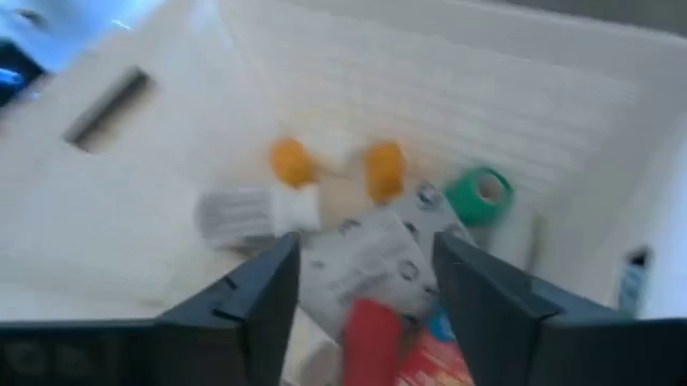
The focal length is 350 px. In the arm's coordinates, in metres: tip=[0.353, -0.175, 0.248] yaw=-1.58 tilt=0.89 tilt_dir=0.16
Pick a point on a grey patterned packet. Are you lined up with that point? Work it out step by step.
Grey patterned packet: pixel (370, 263)
Where the gripper would land if lowered straight down: (406, 337)
Error right in the picture: about -0.026 m
Error up in the picture: about 0.060 m
Picture right, in the arm's axes = (cos(yaw), sin(yaw)) = (cos(-1.58), sin(-1.58)) = (-0.009, -1.000)
Picture up, in the arm's axes = (-sin(yaw), cos(yaw)) = (1.000, -0.009)
Move = error right * picture right + error up * picture up = -0.026 * (-0.009, -1.000) + 0.060 * (1.000, -0.009) = (0.060, 0.025) m
Target = tip + move = (0.353, -0.175) + (0.060, 0.025) = (0.413, -0.150) m
Distance to move = sqrt(0.060^2 + 0.025^2) = 0.065 m
Lined up (within 0.02 m)? 0.065 >= 0.02, so no
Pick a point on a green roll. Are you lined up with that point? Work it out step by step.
Green roll: pixel (480, 193)
Where the gripper would land if lowered straight down: (406, 337)
Error right in the picture: about 0.077 m
Error up in the picture: about 0.117 m
Picture right, in the arm's axes = (cos(yaw), sin(yaw)) = (cos(-1.58), sin(-1.58)) = (-0.009, -1.000)
Picture up, in the arm's axes = (-sin(yaw), cos(yaw)) = (1.000, -0.009)
Move = error right * picture right + error up * picture up = 0.077 * (-0.009, -1.000) + 0.117 * (1.000, -0.009) = (0.116, -0.078) m
Target = tip + move = (0.353, -0.175) + (0.116, -0.078) = (0.469, -0.253) m
Distance to move = sqrt(0.116^2 + (-0.078)^2) = 0.140 m
Lined up (within 0.02 m)? 0.140 >= 0.02, so no
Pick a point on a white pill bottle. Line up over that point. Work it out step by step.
White pill bottle: pixel (252, 212)
Where the gripper would land if lowered straight down: (406, 337)
Error right in the picture: about -0.126 m
Error up in the picture: about 0.101 m
Picture right, in the arm's axes = (cos(yaw), sin(yaw)) = (cos(-1.58), sin(-1.58)) = (-0.009, -1.000)
Picture up, in the arm's axes = (-sin(yaw), cos(yaw)) = (1.000, -0.009)
Move = error right * picture right + error up * picture up = -0.126 * (-0.009, -1.000) + 0.101 * (1.000, -0.009) = (0.102, 0.125) m
Target = tip + move = (0.353, -0.175) + (0.102, 0.125) = (0.455, -0.050) m
Distance to move = sqrt(0.102^2 + 0.125^2) = 0.161 m
Lined up to begin with (within 0.02 m)? 0.161 >= 0.02, so no
